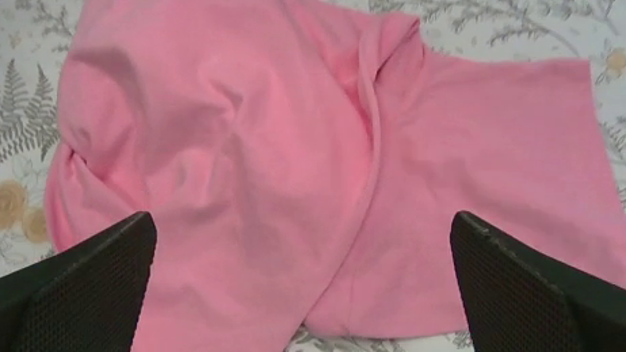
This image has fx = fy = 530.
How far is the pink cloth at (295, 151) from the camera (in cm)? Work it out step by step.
True size ≈ 38.5 cm
Edge pixels: (53, 237), (557, 59)
Size in pixels = √((557 − 53)² + (237 − 59)²) = 535 px
Depth = focal length × true size ÷ size in pixels = 530 × 38.5 ÷ 535 = 38.1 cm
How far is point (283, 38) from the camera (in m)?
0.379
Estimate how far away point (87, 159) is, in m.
0.394
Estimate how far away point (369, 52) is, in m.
0.394
